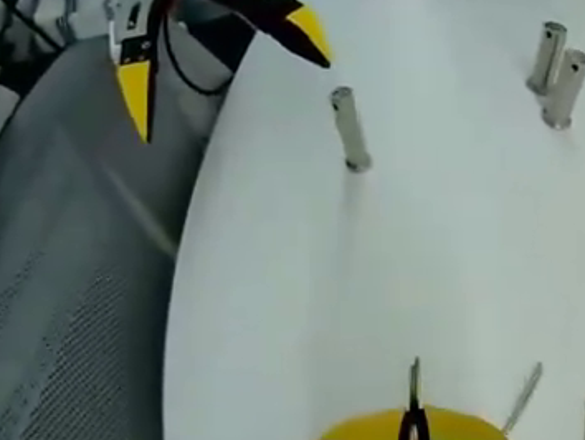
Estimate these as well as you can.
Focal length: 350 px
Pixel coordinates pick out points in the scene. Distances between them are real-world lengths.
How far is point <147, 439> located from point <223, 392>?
10.5 centimeters.

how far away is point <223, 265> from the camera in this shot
23.5 centimeters.

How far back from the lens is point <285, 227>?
23.2 centimeters.

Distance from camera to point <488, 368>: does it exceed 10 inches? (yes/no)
No.

